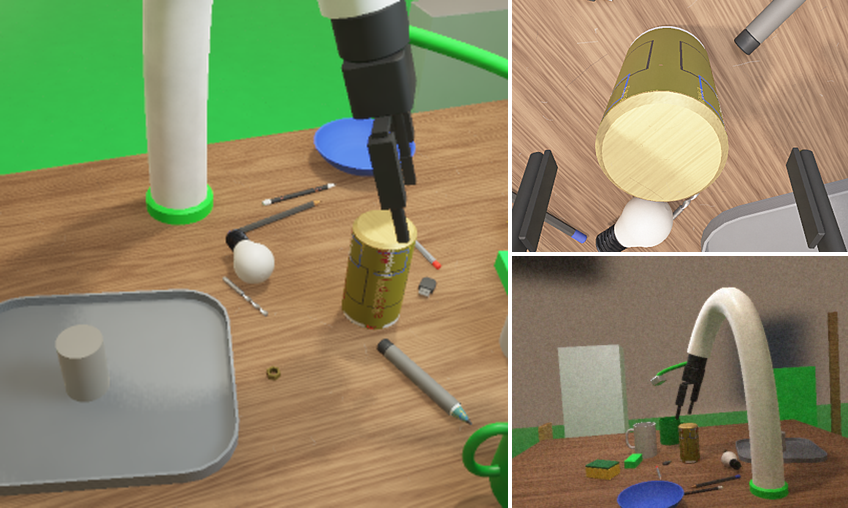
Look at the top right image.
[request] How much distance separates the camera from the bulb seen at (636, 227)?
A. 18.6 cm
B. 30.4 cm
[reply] B
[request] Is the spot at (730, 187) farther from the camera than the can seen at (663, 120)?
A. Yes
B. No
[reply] A
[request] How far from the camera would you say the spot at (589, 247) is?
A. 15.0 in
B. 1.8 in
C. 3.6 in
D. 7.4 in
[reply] A
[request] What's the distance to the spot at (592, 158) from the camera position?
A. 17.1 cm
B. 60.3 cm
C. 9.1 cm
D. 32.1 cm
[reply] D
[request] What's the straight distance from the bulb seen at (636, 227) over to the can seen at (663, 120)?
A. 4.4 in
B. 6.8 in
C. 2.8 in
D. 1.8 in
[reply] B
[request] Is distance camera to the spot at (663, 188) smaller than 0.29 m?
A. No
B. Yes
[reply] B
